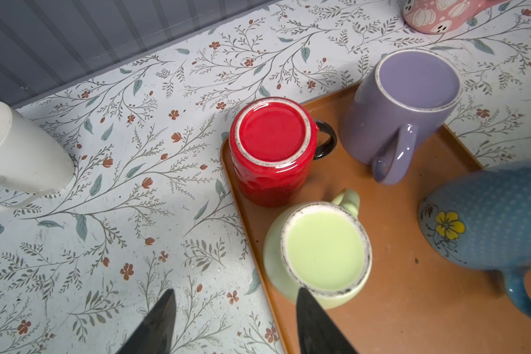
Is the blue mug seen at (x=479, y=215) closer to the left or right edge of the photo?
right
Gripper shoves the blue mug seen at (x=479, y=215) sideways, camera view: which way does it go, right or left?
right
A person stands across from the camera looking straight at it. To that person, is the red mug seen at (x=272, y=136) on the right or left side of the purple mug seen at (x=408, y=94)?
right
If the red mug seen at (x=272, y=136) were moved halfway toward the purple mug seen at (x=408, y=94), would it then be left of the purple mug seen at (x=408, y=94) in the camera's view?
yes
